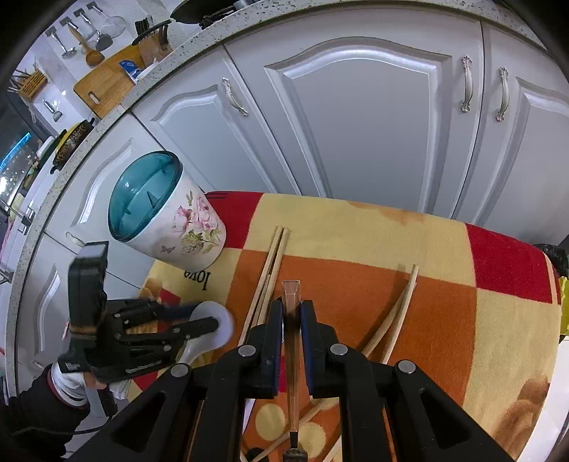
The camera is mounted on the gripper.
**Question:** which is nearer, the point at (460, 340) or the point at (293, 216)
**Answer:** point at (460, 340)

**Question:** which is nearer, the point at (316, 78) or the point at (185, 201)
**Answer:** point at (185, 201)

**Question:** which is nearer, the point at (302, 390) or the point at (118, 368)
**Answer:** point at (118, 368)

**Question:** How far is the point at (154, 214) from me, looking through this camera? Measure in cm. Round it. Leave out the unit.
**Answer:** 18

